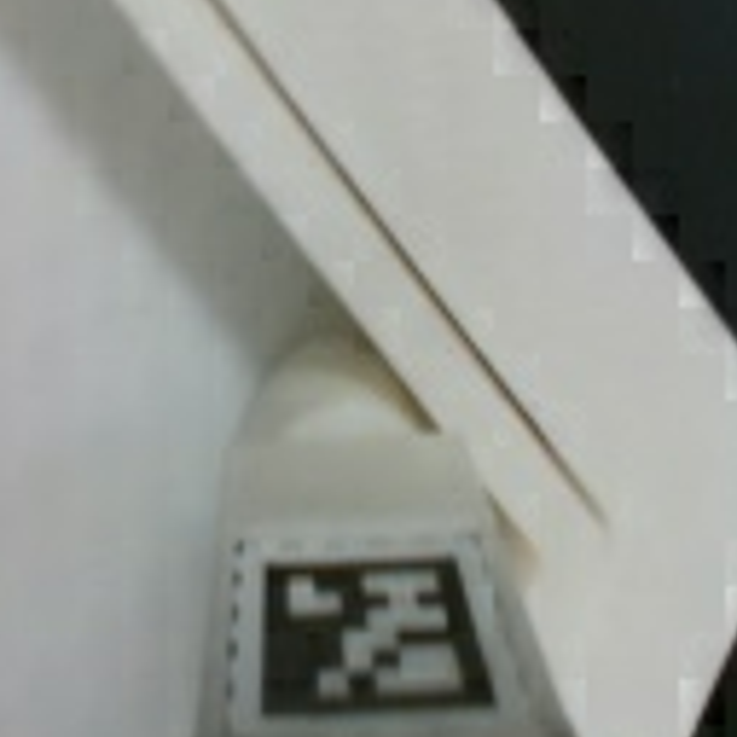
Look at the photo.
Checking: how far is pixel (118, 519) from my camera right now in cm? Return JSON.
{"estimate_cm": 14.5}

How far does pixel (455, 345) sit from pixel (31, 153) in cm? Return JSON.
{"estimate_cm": 6.6}

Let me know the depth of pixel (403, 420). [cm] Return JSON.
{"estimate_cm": 12.7}

